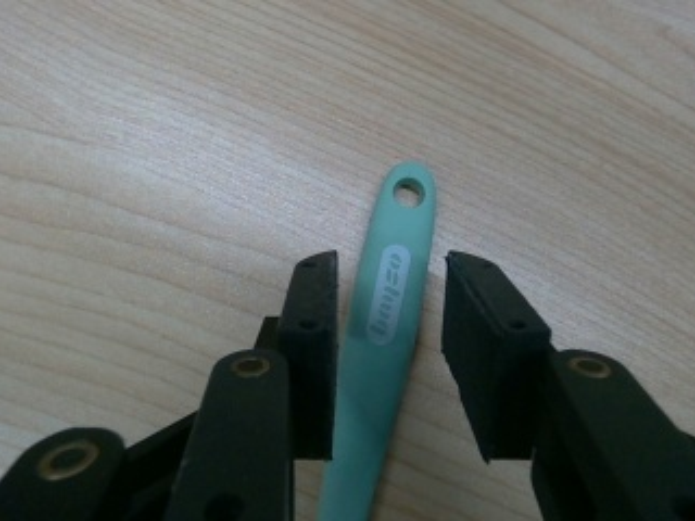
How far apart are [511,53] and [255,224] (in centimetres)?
8.5

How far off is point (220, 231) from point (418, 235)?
5.2 cm

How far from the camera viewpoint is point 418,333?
0.406 feet

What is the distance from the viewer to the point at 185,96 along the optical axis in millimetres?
129

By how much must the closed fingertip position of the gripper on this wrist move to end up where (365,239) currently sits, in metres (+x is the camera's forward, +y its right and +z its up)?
(0.012, -0.005, 0.012)

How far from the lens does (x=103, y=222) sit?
0.126 m

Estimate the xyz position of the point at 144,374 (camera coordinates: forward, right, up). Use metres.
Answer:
(0.122, -0.052, -0.029)

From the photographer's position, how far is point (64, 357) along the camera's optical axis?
122 millimetres

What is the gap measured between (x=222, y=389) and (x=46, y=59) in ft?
0.390

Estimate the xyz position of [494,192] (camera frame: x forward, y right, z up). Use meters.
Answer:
(0.127, 0.040, 0.019)

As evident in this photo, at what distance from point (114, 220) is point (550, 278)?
0.384ft

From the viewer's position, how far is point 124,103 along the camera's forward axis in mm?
129

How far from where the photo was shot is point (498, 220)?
12.6 centimetres

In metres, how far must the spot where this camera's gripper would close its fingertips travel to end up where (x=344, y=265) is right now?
0.018

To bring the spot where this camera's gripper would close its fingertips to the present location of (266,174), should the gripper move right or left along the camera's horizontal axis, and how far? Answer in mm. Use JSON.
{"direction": "left", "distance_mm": 32}

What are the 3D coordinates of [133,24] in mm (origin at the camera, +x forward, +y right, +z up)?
(131, -59, 66)

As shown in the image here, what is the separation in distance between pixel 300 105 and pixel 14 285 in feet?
0.294

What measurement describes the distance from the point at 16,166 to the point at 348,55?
0.311 ft

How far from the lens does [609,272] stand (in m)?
0.125

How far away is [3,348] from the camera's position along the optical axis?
0.122 metres

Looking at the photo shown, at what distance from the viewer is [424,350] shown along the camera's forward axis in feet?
0.404

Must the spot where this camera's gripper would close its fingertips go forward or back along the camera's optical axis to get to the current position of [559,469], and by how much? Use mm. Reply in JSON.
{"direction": "back", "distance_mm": 47}
